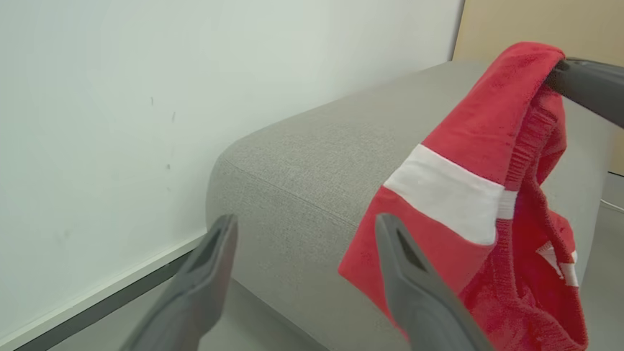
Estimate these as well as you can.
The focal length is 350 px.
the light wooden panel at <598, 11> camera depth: 44 in.
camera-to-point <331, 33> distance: 36 in.
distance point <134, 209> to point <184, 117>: 8 in.
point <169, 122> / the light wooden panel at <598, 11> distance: 51 in.
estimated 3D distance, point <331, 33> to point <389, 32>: 11 in.
